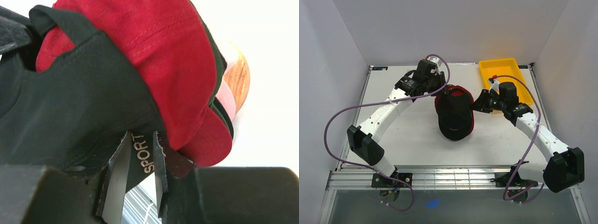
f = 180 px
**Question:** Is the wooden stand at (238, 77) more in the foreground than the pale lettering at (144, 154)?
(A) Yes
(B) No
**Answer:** B

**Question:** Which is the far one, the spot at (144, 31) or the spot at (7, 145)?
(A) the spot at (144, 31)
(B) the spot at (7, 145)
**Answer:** B

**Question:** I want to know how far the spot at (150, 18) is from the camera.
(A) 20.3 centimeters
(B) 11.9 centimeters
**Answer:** B

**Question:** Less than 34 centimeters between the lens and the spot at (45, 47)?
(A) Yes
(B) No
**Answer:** A

